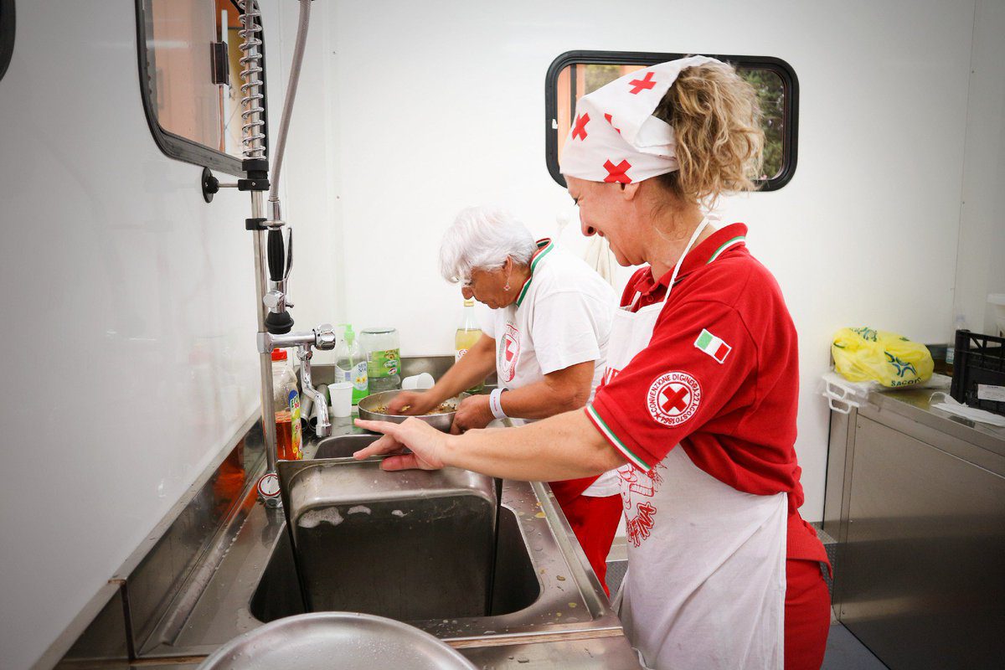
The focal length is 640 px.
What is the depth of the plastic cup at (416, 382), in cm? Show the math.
Opposite edges: (401, 383), (434, 380)
Real size ≈ 13.6 cm
Size in the image = √((434 − 401)² + (383 − 380)²) = 33 px
Depth = focal length × real size / size in the image = 640 × 13.6 / 33 = 263.8 cm
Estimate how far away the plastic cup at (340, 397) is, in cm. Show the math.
Opposite edges: (340, 382), (340, 417)
Real size ≈ 12.8 cm
Size in the image = 417 − 382 = 35 px
Depth = focal length × real size / size in the image = 640 × 12.8 / 35 = 234.1 cm
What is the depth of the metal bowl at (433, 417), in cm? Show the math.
Opposite edges: (359, 401), (454, 415)
Real size ≈ 30.4 cm
Size in the image = √((454 − 359)² + (415 − 401)²) = 96 px
Depth = focal length × real size / size in the image = 640 × 30.4 / 96 = 202.7 cm
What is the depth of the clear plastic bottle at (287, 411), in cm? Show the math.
Opposite edges: (284, 348), (290, 460)
Real size ≈ 30.7 cm
Size in the image = √((290 − 284)² + (460 − 348)²) = 112 px
Depth = focal length × real size / size in the image = 640 × 30.7 / 112 = 175.4 cm
